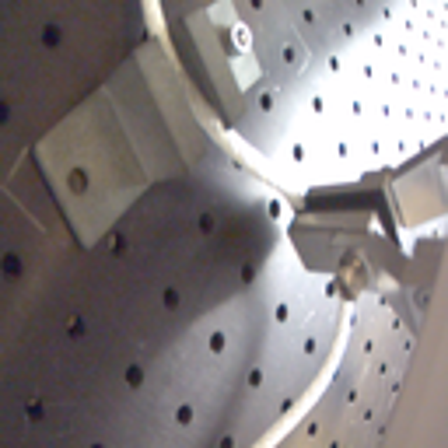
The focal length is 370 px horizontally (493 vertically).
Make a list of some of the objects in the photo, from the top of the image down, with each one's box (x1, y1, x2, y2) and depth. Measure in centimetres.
1. white cable: [140, 0, 304, 210], 12.5 cm
2. gray metal bracket: [178, 0, 262, 126], 10.4 cm
3. gray metal bracket: [35, 42, 206, 248], 10.8 cm

